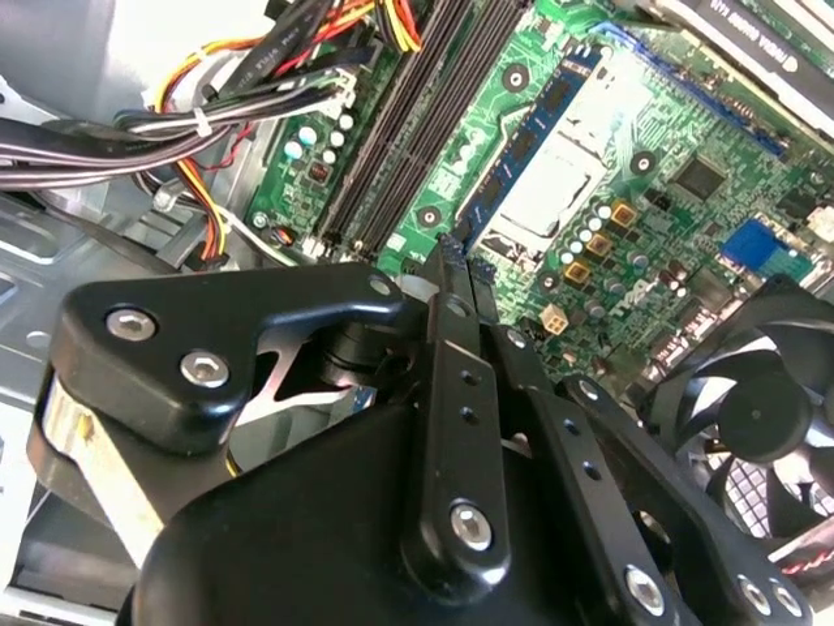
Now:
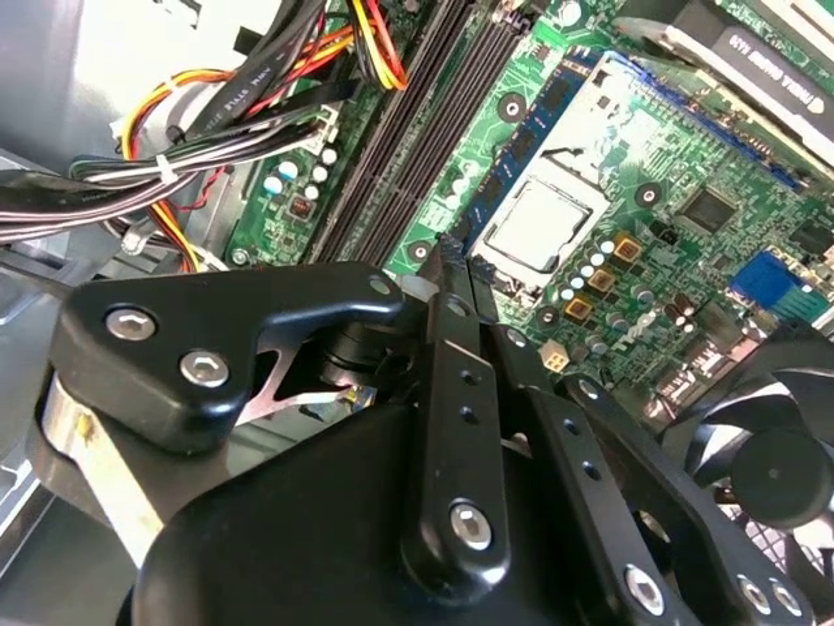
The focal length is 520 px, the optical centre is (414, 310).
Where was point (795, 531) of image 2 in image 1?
[775, 464]
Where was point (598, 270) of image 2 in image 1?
[596, 235]
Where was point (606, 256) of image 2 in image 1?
[604, 221]
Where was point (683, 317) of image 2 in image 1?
[676, 282]
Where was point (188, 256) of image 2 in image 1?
[213, 216]
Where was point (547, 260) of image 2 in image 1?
[548, 225]
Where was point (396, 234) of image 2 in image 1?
[406, 199]
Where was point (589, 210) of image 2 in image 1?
[587, 177]
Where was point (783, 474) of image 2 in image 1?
[765, 414]
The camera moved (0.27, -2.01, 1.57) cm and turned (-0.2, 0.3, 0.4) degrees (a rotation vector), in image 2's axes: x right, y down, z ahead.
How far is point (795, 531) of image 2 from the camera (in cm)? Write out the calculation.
Match in image 1: (775, 464)
Lens distortion: small
Without the rotation = (775, 464) rotated by (0.2, -0.3, -0.4) degrees = (772, 459)
Disparity in y = 459 - 531 = -72 px
Pixels from centre = 459 - 310 = 149 px
Depth = (focal length · move down - pixels from centre · move ahead) / disparity = (520 · (-2.01) - 149 · 1.57) / (-72) = (-1045.2 - 233.93) / (-72) = -1279.13 / (-72) = 17.8 cm
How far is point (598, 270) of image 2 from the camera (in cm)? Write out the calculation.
Match in image 1: (596, 235)
Lens distortion: small
Without the rotation = (596, 235) rotated by (0.2, -0.3, -0.4) degrees = (593, 232)
Disparity in y = 232 - 270 = -38 px
Pixels from centre = 232 - 310 = -78 px
Depth = (focal length · move down - pixels from centre · move ahead) / disparity = (520 · (-2.01) - (-78) · 1.57) / (-38) = (-1045.2 - (-122.46)) / (-38) = -922.74 / (-38) = 24.3 cm
